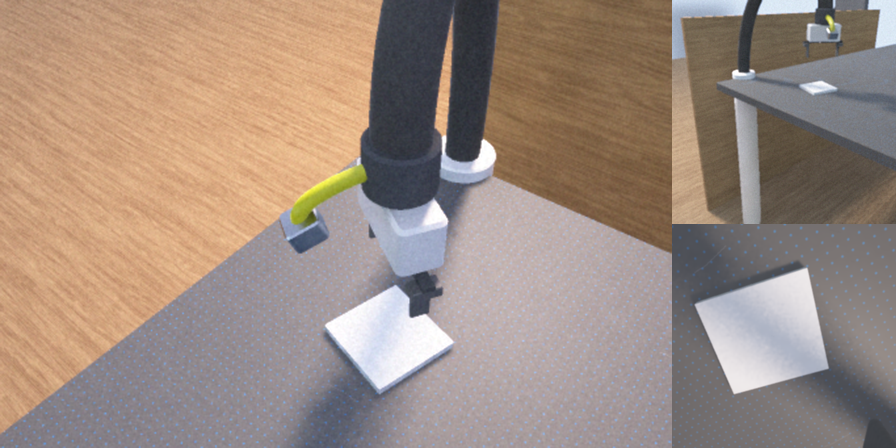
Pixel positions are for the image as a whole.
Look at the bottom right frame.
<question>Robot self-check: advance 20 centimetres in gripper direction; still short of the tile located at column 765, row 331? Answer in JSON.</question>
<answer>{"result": false}</answer>
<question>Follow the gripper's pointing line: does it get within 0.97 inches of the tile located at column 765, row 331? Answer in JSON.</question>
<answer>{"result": true}</answer>
